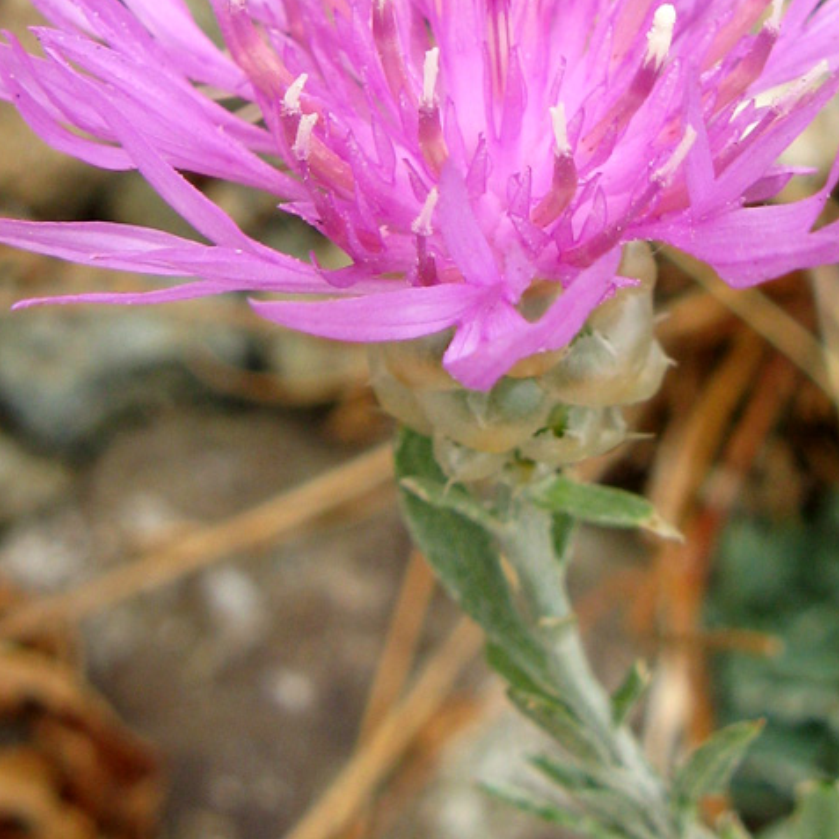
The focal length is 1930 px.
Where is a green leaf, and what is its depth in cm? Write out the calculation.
Location: (463, 558)
Opposite edges: (400, 437), (539, 685)
Size in pixels = √((539 - 400)² + (685 - 437)²) = 284 px
Real size ≈ 1.2 cm
Depth = focal length × real size / size in pixels = 1930 × 1.2 / 284 = 8.2 cm
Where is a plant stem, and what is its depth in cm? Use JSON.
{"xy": [590, 692], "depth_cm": 8.5}
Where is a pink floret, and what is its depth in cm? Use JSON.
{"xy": [466, 62], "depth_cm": 7.9}
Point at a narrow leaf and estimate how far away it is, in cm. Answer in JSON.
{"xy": [593, 503], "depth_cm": 7.7}
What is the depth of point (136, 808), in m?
0.12
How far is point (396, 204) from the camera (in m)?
0.08
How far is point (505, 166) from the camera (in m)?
0.08
